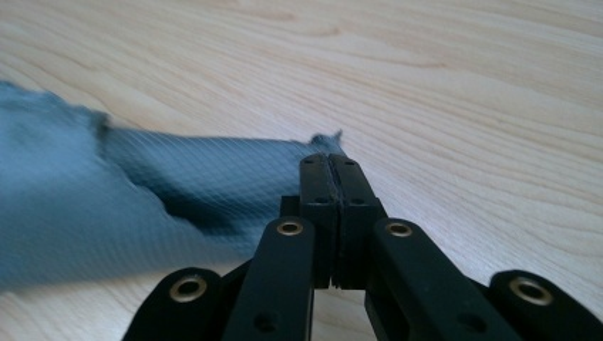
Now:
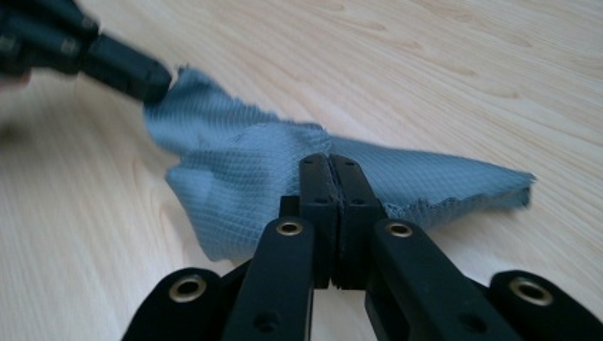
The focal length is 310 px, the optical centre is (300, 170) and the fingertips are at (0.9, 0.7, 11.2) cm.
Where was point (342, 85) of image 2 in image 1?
[144, 64]
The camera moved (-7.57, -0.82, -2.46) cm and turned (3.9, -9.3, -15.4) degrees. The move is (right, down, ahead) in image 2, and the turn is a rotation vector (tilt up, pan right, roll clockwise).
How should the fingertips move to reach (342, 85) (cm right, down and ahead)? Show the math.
Same point in image 1: (144, 64)
Lens distortion: small
With the camera's turn undone = (144, 64) rotated by (-3.9, 9.3, 15.4) degrees = (233, 64)
Shift in x = 233 - 342 = -109 px
Pixels from centre = 233 - 300 = -67 px
Depth = (focal length × move right - pixels from centre × move ahead) / shift = (310 × (-7.57) - (-67) × (-2.46)) / (-109) = (-2346.7 - 164.82) / (-109) = -2511.52 / (-109) = 23.0 cm
Right of the camera = (x - centre x) × depth / focal length = (342 - 300) × 23.0 / 310 = 3.1 cm
Down from the camera = (y - centre y) × depth / focal length = (85 - 170) × 23.0 / 310 = -6.3 cm
From the fingertips = (right, down, depth) - fingertips = (3.1, -6.3, 23.0) - (0.9, 0.7, 11.2) = (2.2, -7.0, 11.8) cm
Between the fingers? no
